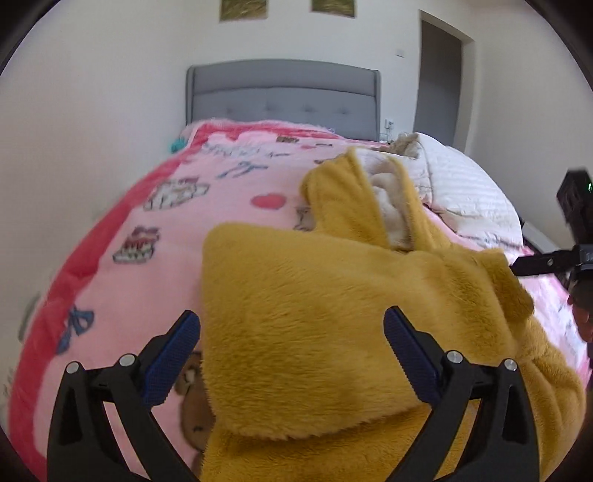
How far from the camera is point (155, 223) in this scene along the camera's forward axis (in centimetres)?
42.6

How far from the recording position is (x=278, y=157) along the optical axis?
88.5 cm

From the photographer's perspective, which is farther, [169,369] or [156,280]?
[156,280]

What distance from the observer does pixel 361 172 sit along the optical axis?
422mm

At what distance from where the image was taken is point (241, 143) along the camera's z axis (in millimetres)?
1138

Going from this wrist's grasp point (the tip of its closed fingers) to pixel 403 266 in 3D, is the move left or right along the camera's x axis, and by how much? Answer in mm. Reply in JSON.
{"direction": "right", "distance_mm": 106}

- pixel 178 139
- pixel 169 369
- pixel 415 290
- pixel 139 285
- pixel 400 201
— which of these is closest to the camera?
pixel 169 369

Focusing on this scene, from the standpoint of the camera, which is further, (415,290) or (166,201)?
(166,201)

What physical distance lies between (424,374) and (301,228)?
1.252ft

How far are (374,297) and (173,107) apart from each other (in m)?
1.647

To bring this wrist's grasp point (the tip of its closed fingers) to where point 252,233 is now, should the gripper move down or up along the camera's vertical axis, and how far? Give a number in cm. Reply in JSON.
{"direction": "up", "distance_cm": 5.2}

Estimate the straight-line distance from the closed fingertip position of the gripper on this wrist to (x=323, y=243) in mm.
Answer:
111

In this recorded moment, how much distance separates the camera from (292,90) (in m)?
1.445

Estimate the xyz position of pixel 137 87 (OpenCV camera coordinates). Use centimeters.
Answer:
(-75.1, -78.2, 69.8)

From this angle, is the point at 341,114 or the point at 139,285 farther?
the point at 341,114

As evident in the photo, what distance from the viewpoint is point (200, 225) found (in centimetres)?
42.7

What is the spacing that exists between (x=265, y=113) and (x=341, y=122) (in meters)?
0.595

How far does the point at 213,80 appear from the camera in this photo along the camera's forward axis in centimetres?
133.5

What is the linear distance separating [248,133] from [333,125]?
0.736m

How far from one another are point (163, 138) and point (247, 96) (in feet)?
2.380

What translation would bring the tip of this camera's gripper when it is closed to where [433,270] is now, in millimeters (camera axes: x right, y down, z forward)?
(139, -14, 64)

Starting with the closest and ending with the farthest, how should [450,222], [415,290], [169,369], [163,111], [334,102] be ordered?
[169,369] → [415,290] → [450,222] → [163,111] → [334,102]

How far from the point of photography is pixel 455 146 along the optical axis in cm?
212.4

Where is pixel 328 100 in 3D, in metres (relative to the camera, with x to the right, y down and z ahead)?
(0.280, -1.161, 1.500)

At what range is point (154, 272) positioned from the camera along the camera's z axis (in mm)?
317

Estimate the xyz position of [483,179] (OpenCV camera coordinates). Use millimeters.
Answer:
(637, -235, 537)

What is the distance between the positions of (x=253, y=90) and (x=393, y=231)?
1634mm
